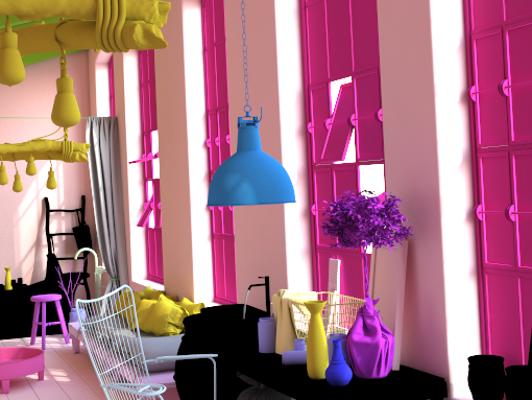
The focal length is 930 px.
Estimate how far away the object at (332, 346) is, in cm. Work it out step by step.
Edge pixels: (331, 333), (332, 363)
True span ≈ 15.4 cm
Span in pixels = √((332 - 331)² + (363 - 333)²) = 30 px
Depth = focal length × true span / span in pixels = 930 × 15.4 / 30 = 477.4 cm
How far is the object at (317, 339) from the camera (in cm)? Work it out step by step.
Edge pixels: (314, 299), (319, 379)
True span ≈ 40.8 cm
Span in pixels = √((319 - 314)² + (379 - 299)²) = 80 px
Depth = focal length × true span / span in pixels = 930 × 40.8 / 80 = 474.3 cm
